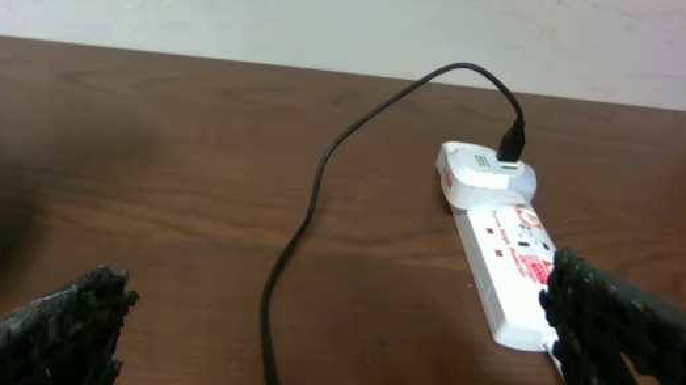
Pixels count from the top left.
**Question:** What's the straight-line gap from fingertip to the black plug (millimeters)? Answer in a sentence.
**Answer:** The black plug is located 315 millimeters from the end effector's fingertips.

